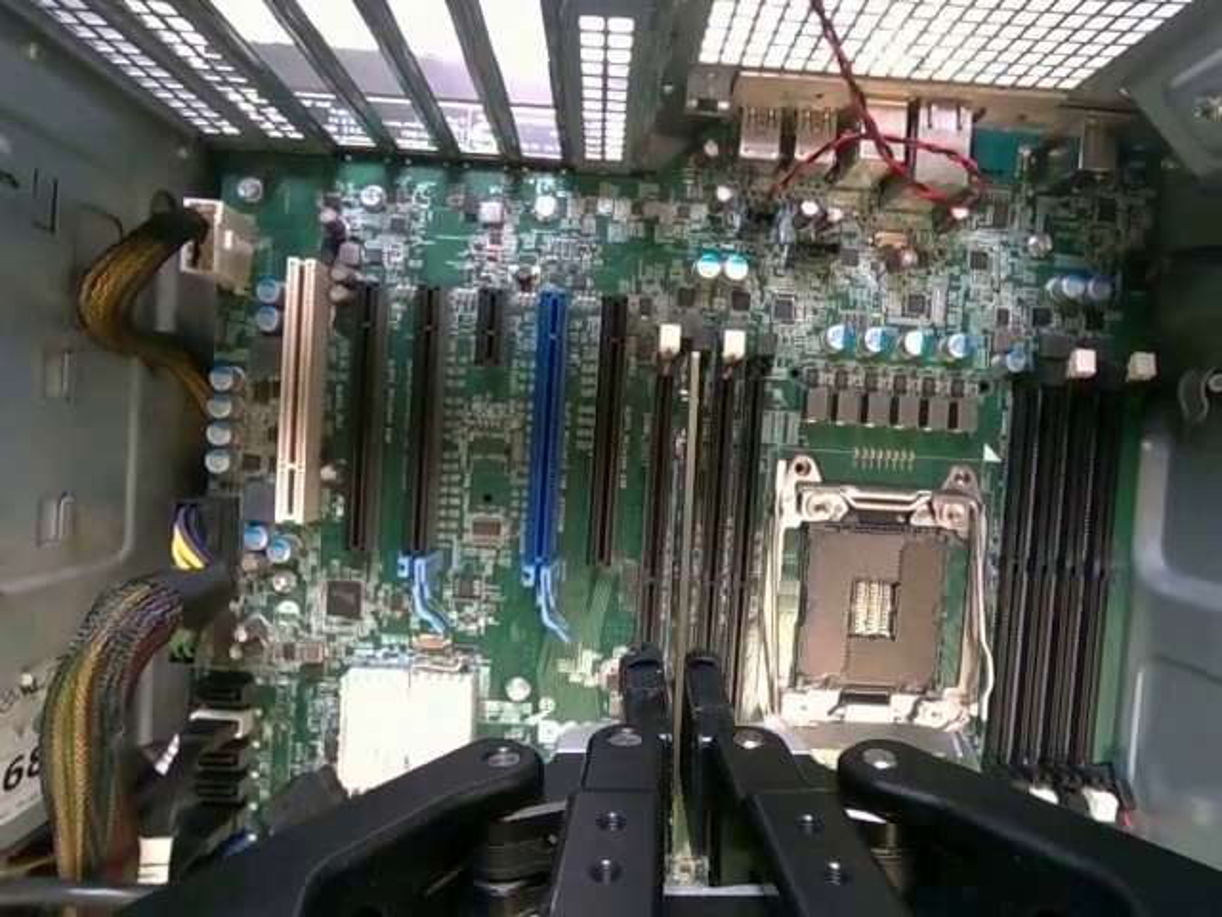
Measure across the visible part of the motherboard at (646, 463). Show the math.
Physical span ≈ 27.6 cm
Endpoints: (211, 480), (1013, 449)
Span in the image = √((1013 − 211)² + (480 − 449)²) = 803 px
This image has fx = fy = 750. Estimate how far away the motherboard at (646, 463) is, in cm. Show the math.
Distance from the camera = focal length × physical span / span in the image = 750 × 27.6 / 803 = 25.8 cm
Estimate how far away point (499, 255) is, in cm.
25.5
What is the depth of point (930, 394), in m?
0.258
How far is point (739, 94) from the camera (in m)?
0.230
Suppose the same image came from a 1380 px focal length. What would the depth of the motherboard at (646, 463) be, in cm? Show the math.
Distance from the camera = focal length × physical span / span in the image = 1380 × 27.6 / 803 = 47.4 cm
